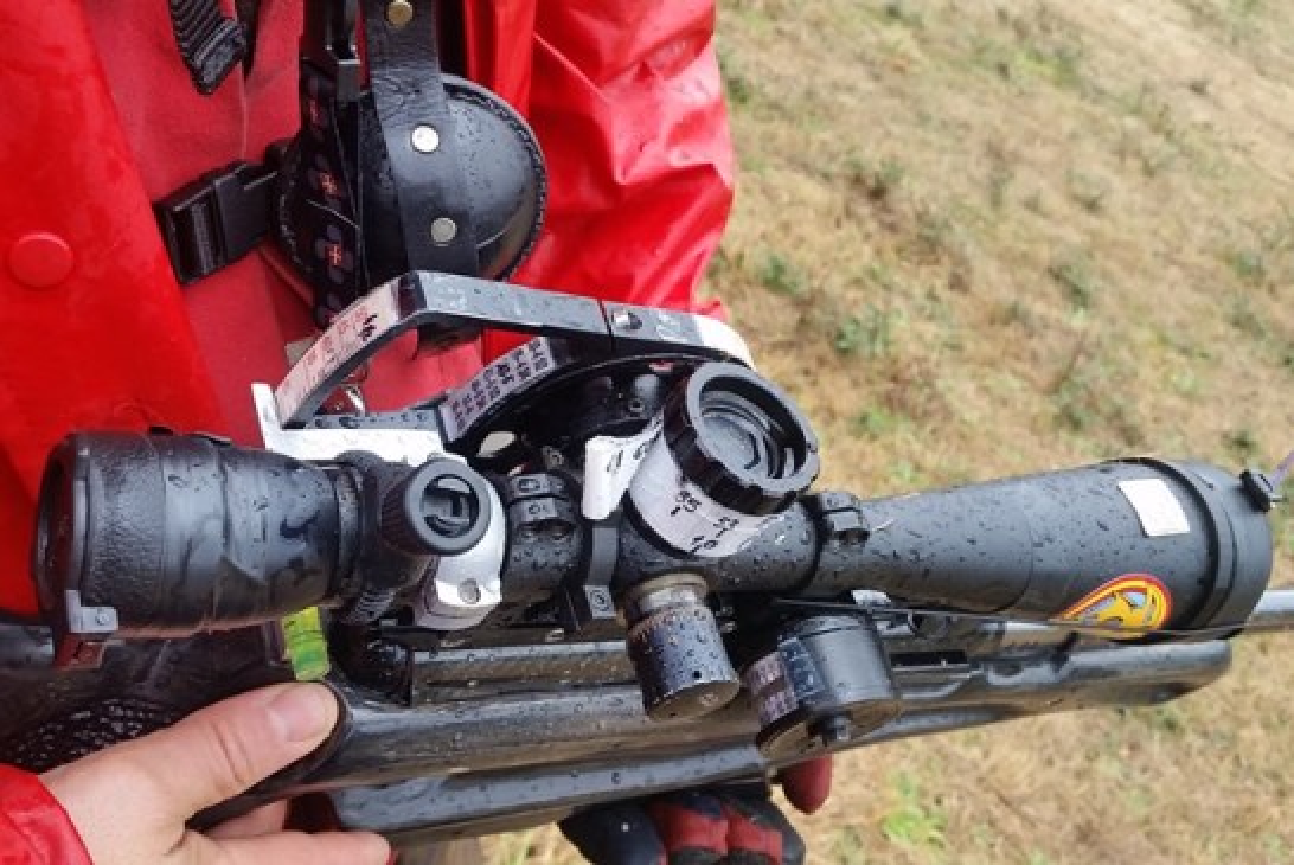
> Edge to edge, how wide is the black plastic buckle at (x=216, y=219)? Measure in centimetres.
about 3.2 centimeters
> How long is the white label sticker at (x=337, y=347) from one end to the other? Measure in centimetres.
about 5.1 centimeters
